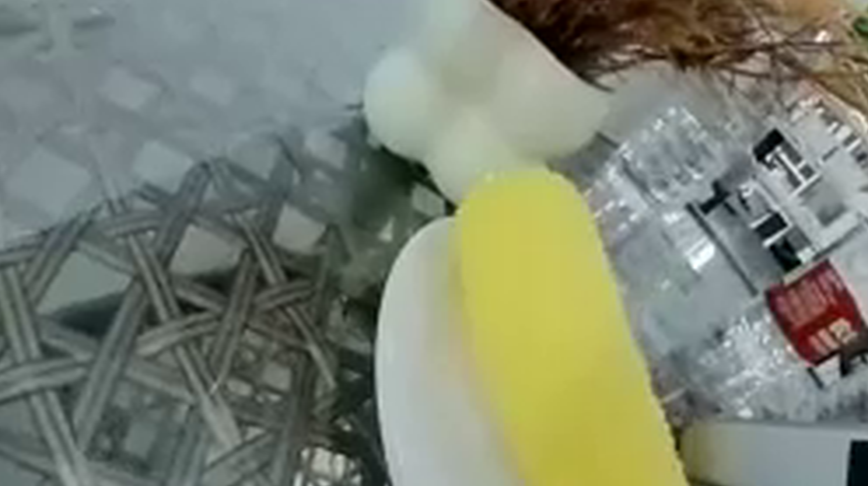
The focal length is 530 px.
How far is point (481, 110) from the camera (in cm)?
20.1
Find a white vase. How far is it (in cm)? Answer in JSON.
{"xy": [481, 89], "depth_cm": 19.6}
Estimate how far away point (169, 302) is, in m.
0.144
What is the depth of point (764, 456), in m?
0.150
